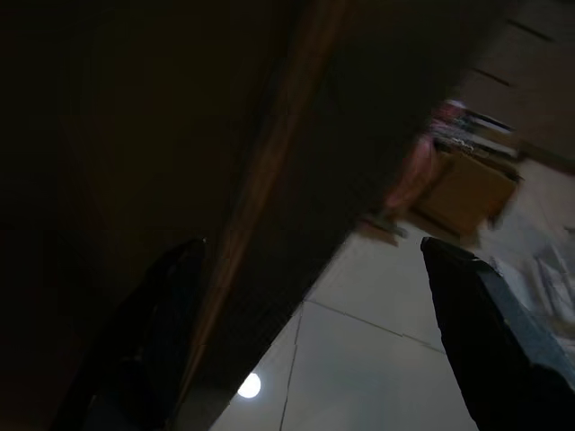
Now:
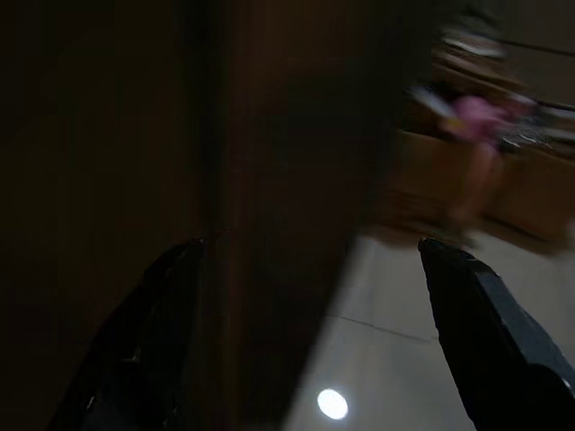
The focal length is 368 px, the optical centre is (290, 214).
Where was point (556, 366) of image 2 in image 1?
on the gripper
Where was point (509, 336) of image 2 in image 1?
on the gripper
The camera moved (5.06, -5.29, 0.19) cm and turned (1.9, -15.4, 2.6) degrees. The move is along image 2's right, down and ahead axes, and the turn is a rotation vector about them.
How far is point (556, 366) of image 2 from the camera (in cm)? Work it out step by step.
In image 1: it moves with the camera, so can't triangulate
Depth by eye ≈ 6.3 cm
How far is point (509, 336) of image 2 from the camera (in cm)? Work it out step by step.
In image 1: it moves with the camera, so can't triangulate
Depth by eye ≈ 6.6 cm
